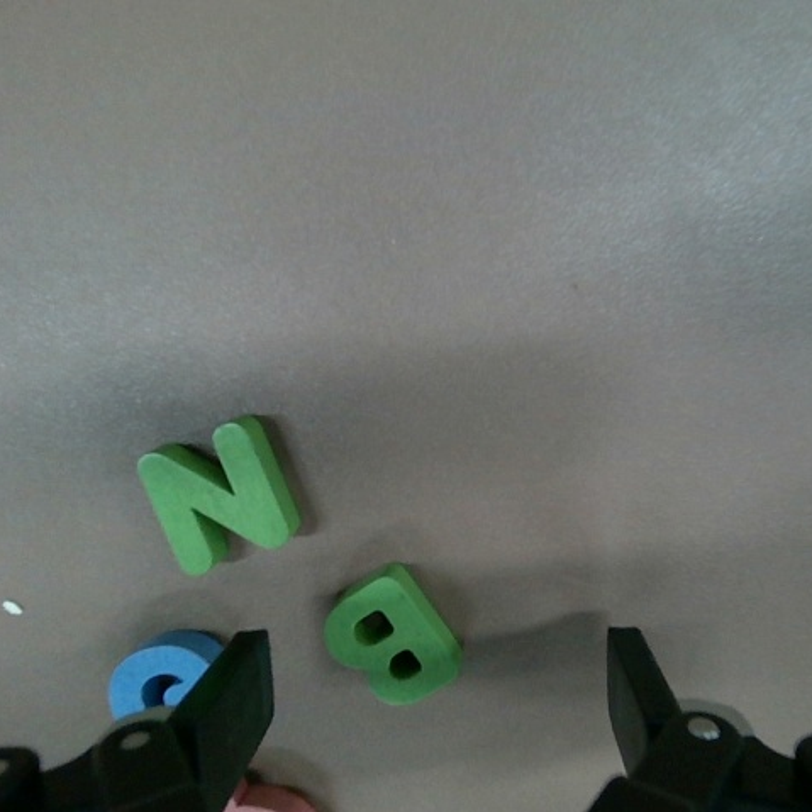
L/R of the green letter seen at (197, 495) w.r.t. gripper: Left
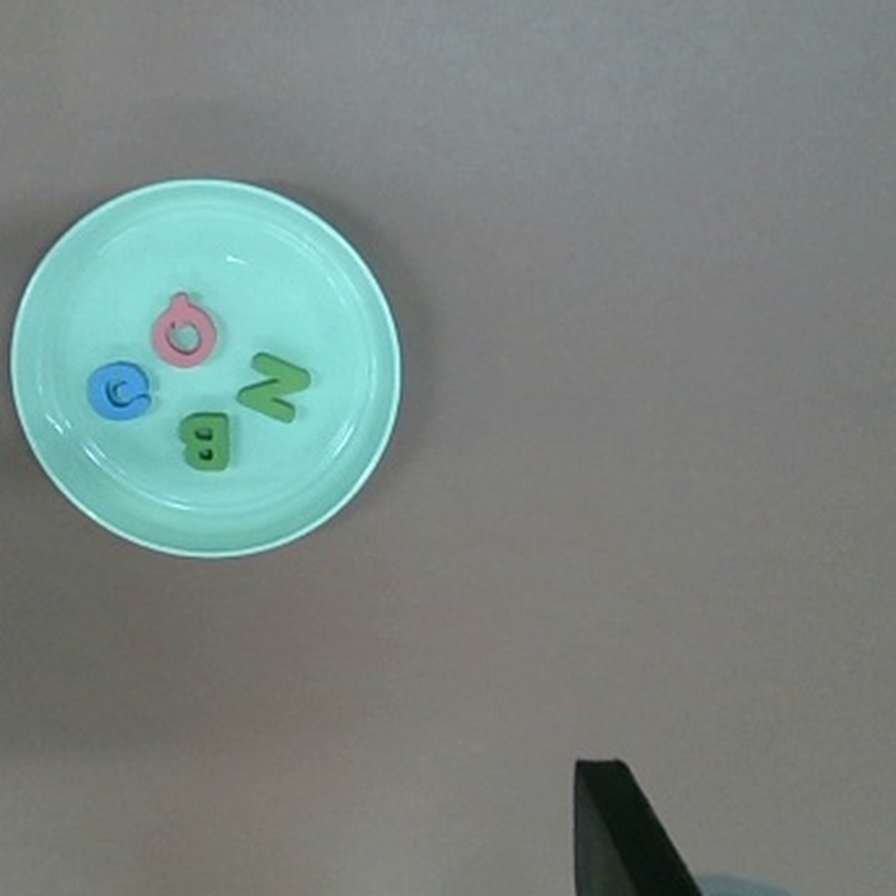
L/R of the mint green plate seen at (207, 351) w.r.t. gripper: Left
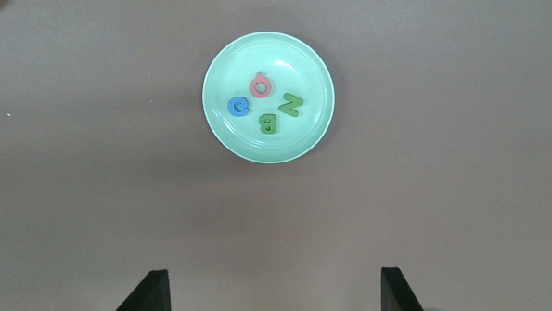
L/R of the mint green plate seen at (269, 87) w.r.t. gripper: Left
